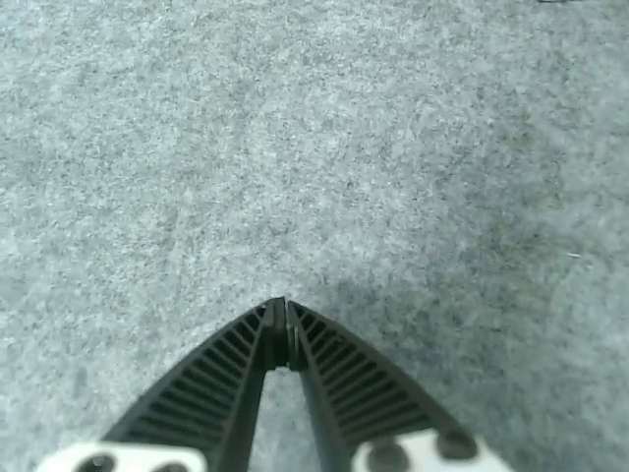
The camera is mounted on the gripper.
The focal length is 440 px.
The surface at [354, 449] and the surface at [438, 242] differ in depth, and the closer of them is the surface at [354, 449].
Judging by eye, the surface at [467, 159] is 0.173 metres from the camera.
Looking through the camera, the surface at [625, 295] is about 0.153 metres away.
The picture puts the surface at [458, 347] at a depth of 0.152 metres.
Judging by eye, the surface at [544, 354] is 0.150 metres from the camera.
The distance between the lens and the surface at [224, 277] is 0.166 metres.
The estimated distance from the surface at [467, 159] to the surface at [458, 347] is 0.072 metres.
